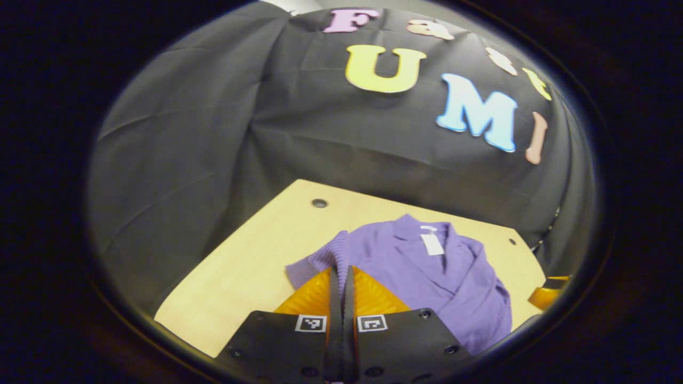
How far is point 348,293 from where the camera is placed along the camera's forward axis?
0.092m

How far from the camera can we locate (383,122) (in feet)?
2.196

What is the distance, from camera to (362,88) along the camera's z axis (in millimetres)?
640

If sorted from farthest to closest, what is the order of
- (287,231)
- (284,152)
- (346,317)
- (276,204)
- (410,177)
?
1. (284,152)
2. (410,177)
3. (276,204)
4. (287,231)
5. (346,317)

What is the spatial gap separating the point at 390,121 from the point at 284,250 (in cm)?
68.9

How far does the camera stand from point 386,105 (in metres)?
0.638

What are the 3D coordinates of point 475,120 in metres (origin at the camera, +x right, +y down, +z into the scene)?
(0.601, -0.378, 0.506)

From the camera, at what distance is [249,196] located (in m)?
1.057

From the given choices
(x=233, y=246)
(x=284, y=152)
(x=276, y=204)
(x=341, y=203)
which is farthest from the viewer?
(x=284, y=152)

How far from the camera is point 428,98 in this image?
1.847 feet

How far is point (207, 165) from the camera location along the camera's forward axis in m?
0.690

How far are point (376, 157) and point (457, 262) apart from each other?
0.575 m

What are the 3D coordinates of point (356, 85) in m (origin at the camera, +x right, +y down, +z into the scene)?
(0.073, -0.589, 0.640)

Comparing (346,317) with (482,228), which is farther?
(482,228)

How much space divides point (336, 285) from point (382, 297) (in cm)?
3.3

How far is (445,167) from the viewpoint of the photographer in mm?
640

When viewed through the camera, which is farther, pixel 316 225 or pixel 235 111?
pixel 235 111

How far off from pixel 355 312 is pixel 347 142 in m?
0.764

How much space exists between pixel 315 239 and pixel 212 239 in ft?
2.792

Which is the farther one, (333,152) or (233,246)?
(333,152)

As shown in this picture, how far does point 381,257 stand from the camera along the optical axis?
0.394m

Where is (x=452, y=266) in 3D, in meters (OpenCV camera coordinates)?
(0.308, 0.222, 0.358)

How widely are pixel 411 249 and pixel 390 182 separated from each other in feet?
1.325
